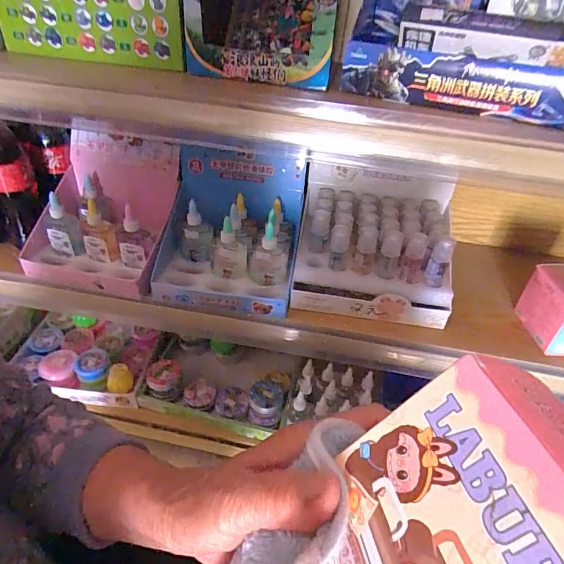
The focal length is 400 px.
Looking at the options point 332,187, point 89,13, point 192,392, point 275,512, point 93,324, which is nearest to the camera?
point 275,512

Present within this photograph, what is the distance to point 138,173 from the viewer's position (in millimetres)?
621

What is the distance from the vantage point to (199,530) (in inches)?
7.83

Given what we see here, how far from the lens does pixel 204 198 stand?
612 mm

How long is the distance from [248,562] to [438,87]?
1.488ft

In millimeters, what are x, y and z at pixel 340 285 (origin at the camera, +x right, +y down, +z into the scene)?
(82, 5, 557)

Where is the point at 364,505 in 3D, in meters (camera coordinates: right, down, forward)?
(0.033, 0.090, 0.165)

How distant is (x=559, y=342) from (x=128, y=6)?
0.673 meters

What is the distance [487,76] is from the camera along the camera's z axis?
1.330 feet

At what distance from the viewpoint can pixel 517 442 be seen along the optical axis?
13.2 cm

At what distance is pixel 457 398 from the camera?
15.3 centimetres

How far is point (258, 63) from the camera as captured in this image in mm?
450

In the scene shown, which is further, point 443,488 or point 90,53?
point 90,53

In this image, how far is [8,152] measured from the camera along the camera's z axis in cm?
58.1

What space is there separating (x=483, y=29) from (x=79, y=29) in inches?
17.98

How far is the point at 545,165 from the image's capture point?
14.74 inches

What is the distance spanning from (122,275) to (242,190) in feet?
0.704

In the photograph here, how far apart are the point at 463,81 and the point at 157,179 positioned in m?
0.436

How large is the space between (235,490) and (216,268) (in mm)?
413

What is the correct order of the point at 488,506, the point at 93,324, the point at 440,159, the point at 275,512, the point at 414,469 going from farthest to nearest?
the point at 93,324 → the point at 440,159 → the point at 275,512 → the point at 414,469 → the point at 488,506

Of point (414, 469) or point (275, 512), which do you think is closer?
point (414, 469)

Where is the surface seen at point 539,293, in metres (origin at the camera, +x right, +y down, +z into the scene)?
(0.354, 0.015, 0.551)

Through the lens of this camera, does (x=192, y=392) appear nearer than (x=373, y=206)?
No
